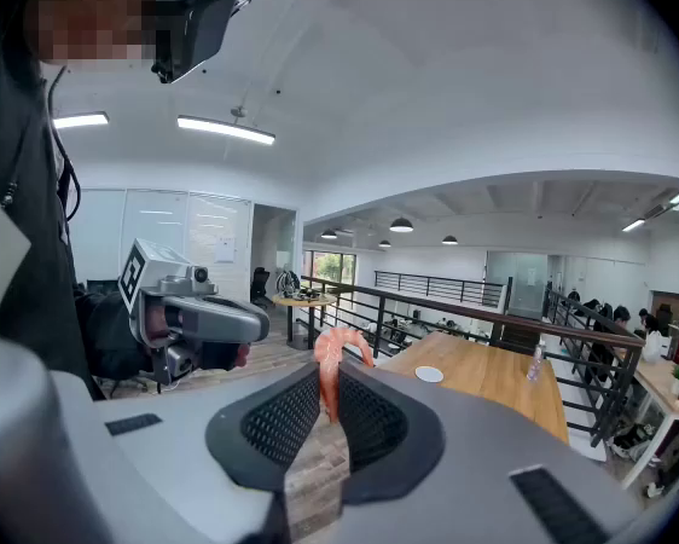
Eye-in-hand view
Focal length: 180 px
Where in the image do you see a black railing, and how far from the camera (in meters)?
(489, 314), 1.04 metres
Point to the small white disc, then give the depth in meters.
(429, 375), 0.78 metres
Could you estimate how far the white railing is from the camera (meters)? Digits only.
Can't see any white railing
